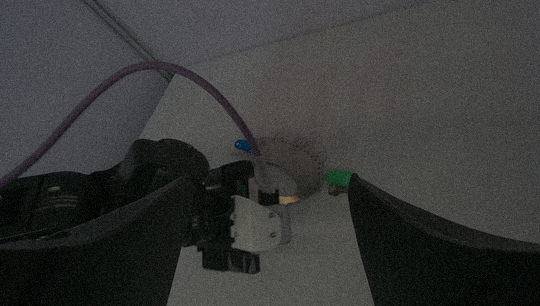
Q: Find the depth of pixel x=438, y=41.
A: Close to 18.6 in.
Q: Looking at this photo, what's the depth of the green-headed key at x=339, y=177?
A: Looks like 16.4 in.
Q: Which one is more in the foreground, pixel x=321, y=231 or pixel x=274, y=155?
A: Pixel x=321, y=231 is nearer.
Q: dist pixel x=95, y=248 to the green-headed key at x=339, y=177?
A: That's roughly 14.9 in.
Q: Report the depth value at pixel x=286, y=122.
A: Maybe 21.6 in.
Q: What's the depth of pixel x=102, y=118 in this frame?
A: About 31.0 in.
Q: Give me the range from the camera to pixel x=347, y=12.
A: It's about 23.7 in away.
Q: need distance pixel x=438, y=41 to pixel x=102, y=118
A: Somewhere around 33.3 in.
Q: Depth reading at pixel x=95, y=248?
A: The depth is 2.7 in.
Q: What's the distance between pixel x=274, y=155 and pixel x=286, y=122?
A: Best guess: 2.9 in.
